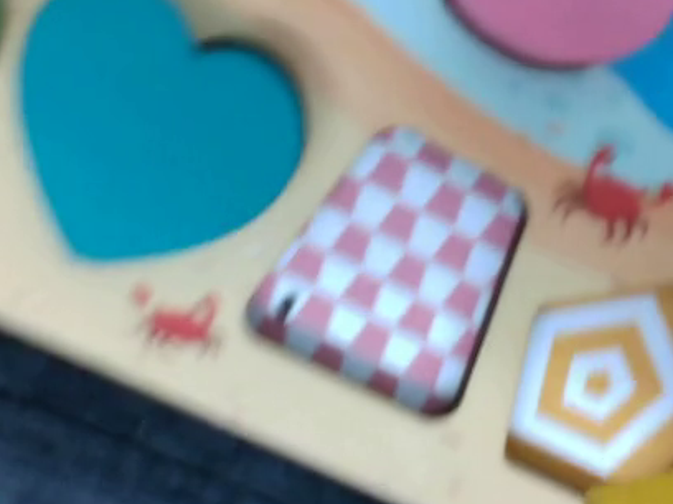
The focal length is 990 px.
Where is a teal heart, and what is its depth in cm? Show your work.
Location: (150, 116)
Edges: (29, 146), (281, 66)
Apparent size = √((281 − 29)² + (146 − 66)²) = 264 px
Real size ≈ 3.0 cm
Distance from the camera = focal length × real size / apparent size = 990 × 3.0 / 264 = 11.2 cm
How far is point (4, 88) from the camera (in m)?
0.118
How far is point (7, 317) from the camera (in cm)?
12.5
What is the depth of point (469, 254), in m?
0.133
